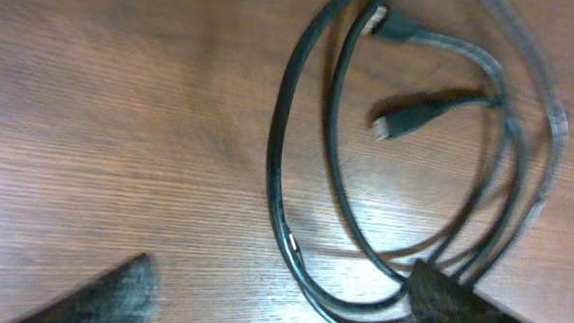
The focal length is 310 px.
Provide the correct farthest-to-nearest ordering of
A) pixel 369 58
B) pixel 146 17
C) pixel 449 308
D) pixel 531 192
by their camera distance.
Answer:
pixel 531 192 → pixel 369 58 → pixel 146 17 → pixel 449 308

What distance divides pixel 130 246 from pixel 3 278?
0.173 feet

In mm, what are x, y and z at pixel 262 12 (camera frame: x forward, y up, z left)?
(143, 68, 12)

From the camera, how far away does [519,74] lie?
0.200 metres

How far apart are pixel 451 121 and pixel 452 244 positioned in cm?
9.0

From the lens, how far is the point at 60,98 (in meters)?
0.127

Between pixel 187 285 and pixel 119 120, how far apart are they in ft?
0.302

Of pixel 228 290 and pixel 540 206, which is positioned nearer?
pixel 228 290

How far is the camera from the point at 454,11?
0.570ft

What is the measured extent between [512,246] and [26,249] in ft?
1.031

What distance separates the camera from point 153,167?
146mm

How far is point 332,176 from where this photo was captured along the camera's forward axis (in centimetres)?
17.6

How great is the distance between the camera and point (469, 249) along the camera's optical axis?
0.229 m

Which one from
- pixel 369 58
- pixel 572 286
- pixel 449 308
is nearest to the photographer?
pixel 449 308

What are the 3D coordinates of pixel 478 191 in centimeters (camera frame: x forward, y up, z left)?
(21.6, -2.1, -13.3)

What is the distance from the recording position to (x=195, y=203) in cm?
15.6

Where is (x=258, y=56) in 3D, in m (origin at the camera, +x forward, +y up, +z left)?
(0.148, 0.050, 0.014)

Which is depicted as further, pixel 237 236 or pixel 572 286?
pixel 572 286

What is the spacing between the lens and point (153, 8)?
13.0cm

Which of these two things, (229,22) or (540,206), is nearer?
(229,22)

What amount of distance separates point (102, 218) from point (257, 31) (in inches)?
4.45

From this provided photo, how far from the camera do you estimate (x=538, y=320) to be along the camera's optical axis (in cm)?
28.3

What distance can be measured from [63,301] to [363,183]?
0.500ft
